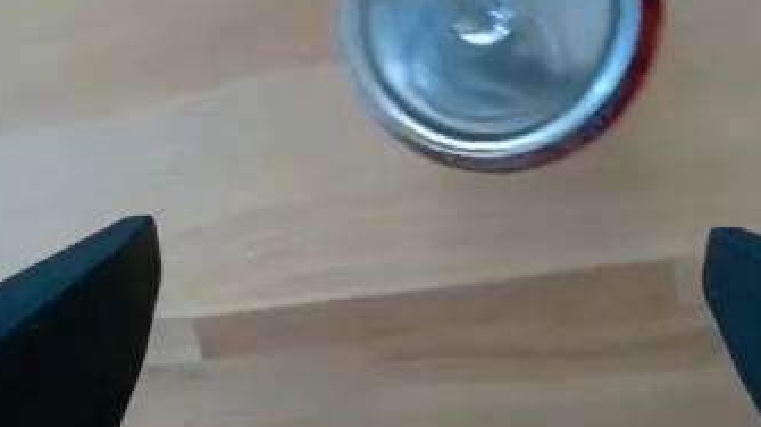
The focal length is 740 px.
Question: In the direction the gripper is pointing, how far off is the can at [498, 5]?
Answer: 0.034m in the pointing direction.

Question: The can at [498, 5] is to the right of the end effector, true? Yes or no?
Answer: yes

